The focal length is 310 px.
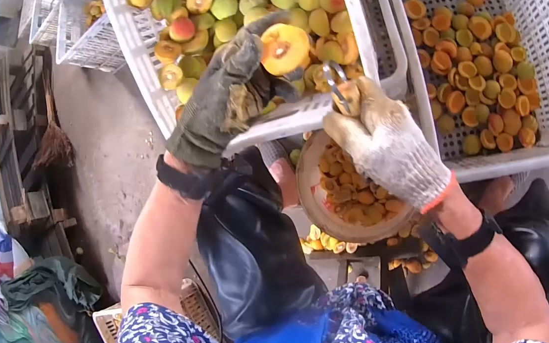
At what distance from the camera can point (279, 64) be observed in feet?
0.93

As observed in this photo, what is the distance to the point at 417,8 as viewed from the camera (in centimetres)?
62.5

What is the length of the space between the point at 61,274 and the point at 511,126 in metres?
1.68

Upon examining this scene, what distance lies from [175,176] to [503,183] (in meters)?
0.66

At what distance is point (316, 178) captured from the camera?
0.68 m

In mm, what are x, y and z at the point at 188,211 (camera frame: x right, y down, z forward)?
(-96, 45, 329)

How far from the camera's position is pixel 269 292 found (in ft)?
1.34

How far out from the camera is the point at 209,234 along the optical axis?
1.375 feet

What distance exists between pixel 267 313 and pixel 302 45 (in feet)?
1.18

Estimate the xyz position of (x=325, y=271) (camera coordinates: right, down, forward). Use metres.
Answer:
(0.140, 0.283, 0.826)

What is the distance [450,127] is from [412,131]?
0.51m

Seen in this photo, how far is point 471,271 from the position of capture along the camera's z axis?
9.50 inches

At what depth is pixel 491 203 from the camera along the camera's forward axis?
21.88 inches

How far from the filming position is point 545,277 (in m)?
0.23

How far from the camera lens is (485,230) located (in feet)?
0.76

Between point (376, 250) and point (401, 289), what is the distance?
31.8cm

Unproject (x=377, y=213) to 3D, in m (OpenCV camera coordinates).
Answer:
(0.221, 0.091, 0.630)

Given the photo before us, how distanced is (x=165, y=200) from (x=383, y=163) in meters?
0.22
